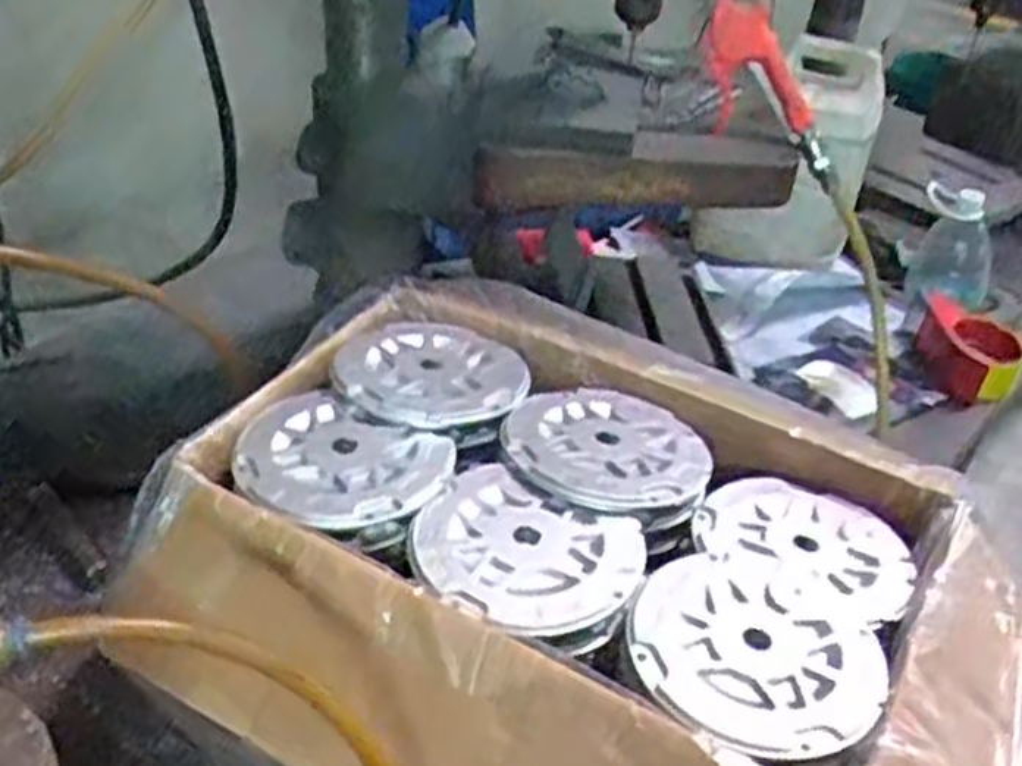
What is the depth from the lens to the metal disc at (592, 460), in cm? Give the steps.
Opposite edges: (501, 424), (710, 477)
Physical span parallel to the image plane ≈ 14.5 cm
Span in pixels = √((710 - 501)² + (477 - 424)²) = 216 px
Focal length ≈ 1070 px
Distance = focal length × physical span / span in pixels = 1070 × 14.5 / 216 = 71.8 cm
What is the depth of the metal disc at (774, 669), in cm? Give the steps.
Opposite edges: (634, 600), (878, 722)
Physical span parallel to the image plane ≈ 14.8 cm
Span in pixels = √((878 - 634)² + (722 - 600)²) = 273 px
Distance = focal length × physical span / span in pixels = 1070 × 14.8 / 273 = 58.0 cm
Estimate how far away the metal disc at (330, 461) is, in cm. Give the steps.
Opposite edges: (243, 429), (427, 501)
Physical span parallel to the image plane ≈ 12.6 cm
Span in pixels = √((427 - 243)² + (501 - 429)²) = 198 px
Distance = focal length × physical span / span in pixels = 1070 × 12.6 / 198 = 68.1 cm
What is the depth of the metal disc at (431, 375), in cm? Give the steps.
Opposite edges: (330, 375), (531, 377)
Physical span parallel to the image plane ≈ 14.3 cm
Span in pixels = √((531 - 330)² + (377 - 375)²) = 201 px
Distance = focal length × physical span / span in pixels = 1070 × 14.3 / 201 = 76.1 cm
